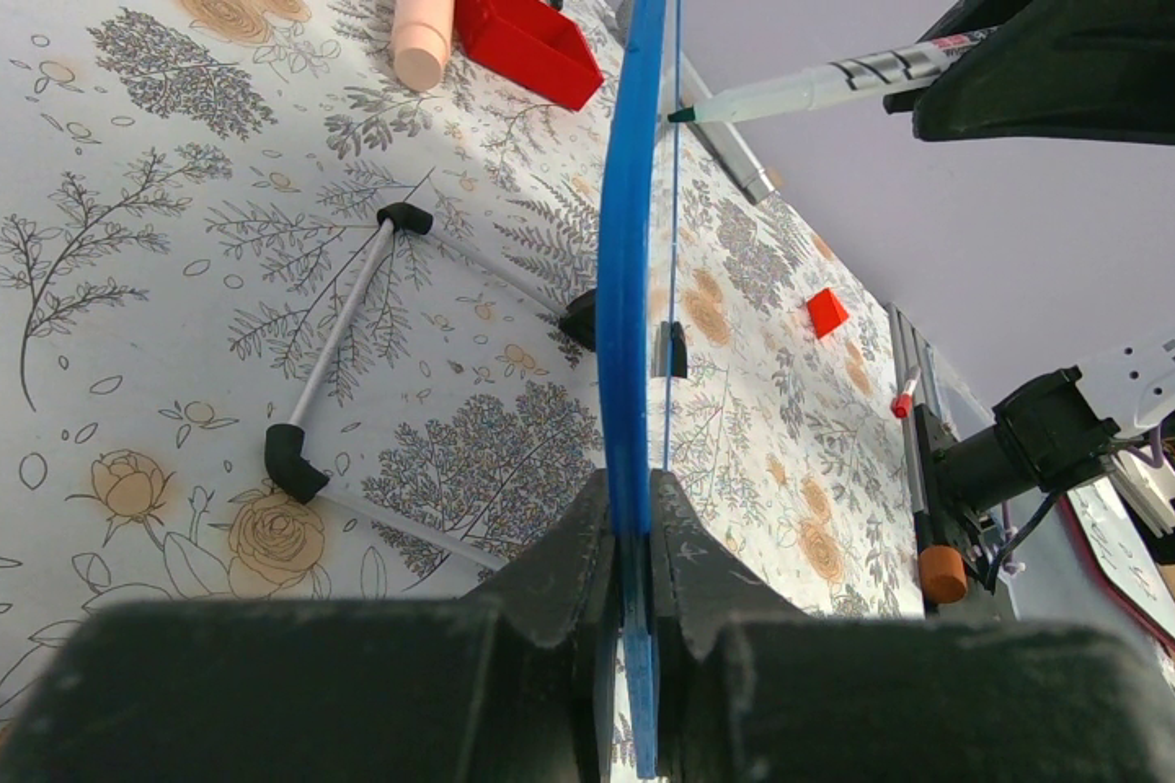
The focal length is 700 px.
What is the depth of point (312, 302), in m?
0.26
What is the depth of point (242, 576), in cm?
19.0
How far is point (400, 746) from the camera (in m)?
0.03
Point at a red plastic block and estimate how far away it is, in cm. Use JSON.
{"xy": [828, 310], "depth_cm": 62.9}
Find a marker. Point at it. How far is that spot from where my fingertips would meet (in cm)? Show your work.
Where the fingertips would meet: at (631, 487), depth ~ 14.9 cm
Marker: at (880, 74), depth ~ 17.1 cm
Ahead = object depth - fingertip depth = 17.1 - 14.9 = 2.2 cm
Right of the fingertips ~ 6.1 cm
Down from the fingertips ~ -9.8 cm
Straight-line distance = sqrt(ahead**2 + right**2 + down**2) = sqrt(2.2**2 + 6.1**2 + (-9.8)**2) = 11.8 cm
